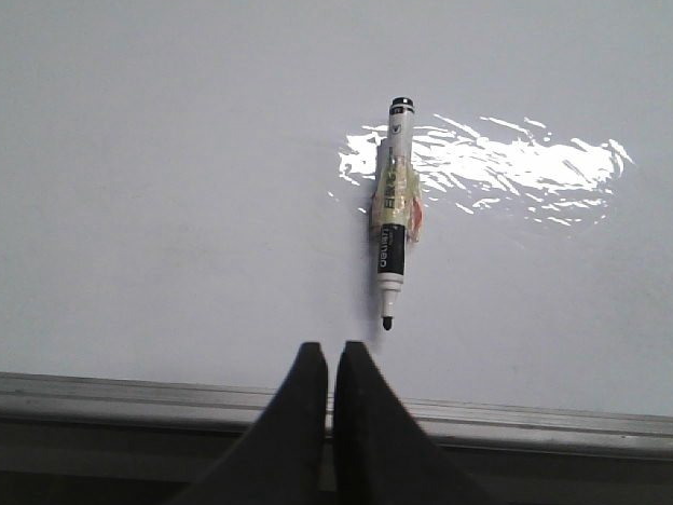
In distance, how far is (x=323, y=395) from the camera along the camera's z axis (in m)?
0.093

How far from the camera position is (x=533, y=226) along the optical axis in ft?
1.102

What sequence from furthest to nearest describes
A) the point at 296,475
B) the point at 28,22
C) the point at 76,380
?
the point at 28,22 > the point at 76,380 > the point at 296,475

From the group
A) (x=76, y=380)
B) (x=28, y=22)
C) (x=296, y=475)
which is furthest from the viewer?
(x=28, y=22)

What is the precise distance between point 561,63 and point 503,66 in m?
0.043

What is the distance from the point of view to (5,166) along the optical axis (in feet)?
1.027

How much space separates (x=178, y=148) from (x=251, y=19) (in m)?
0.108

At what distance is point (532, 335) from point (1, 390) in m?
0.288

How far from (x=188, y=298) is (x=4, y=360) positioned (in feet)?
0.317

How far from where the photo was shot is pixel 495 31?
1.239 feet

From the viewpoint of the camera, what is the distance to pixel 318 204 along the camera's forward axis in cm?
32.6

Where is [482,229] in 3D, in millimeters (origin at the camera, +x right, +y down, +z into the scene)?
(91, -15, 332)

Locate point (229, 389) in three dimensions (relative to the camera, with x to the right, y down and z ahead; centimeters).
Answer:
(-5.8, 7.3, 29.0)

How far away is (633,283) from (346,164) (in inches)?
7.50

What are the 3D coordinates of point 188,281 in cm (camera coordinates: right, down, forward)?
(-8.5, 1.6, 30.4)

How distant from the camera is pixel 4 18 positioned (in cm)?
34.2

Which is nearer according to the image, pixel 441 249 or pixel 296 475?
pixel 296 475

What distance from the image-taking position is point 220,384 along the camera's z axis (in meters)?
0.290

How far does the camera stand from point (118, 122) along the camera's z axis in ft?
1.078

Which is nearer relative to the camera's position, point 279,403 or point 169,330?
point 279,403

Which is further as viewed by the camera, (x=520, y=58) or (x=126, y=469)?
(x=520, y=58)

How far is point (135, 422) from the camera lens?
0.915ft

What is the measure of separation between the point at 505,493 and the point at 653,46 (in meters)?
0.326
